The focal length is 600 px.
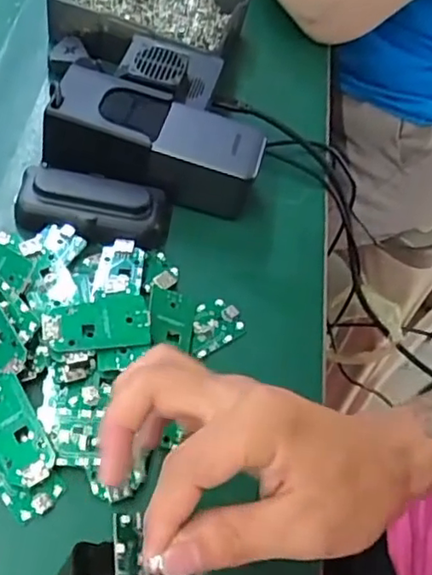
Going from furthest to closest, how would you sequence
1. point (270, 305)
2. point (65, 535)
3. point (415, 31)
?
point (415, 31)
point (270, 305)
point (65, 535)

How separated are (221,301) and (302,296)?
0.058 m

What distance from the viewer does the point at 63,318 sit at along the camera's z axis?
0.357 m

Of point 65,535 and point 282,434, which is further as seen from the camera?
point 65,535

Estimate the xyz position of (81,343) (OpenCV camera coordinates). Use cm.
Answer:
(-8.1, 3.4, 35.1)

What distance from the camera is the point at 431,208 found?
0.782 meters

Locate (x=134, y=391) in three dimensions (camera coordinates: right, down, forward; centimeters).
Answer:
(-3.7, 4.5, 26.1)

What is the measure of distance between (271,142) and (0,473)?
334 mm

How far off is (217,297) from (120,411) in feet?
0.573

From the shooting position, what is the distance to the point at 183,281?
1.377 feet

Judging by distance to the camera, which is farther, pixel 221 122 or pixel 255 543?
pixel 221 122

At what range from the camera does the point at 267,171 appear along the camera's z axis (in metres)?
0.497

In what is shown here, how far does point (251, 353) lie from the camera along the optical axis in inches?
15.82

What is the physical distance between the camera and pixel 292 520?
248mm

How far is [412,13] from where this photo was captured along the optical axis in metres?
0.631

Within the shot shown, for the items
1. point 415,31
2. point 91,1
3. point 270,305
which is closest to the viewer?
point 270,305

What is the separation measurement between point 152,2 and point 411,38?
272 mm

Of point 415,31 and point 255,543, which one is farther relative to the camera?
point 415,31

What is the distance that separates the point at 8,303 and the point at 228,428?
0.182 m

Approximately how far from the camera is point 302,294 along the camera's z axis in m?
0.436

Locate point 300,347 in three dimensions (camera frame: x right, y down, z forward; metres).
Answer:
(0.052, 0.039, 0.409)

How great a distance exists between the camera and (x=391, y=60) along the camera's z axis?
0.663 metres
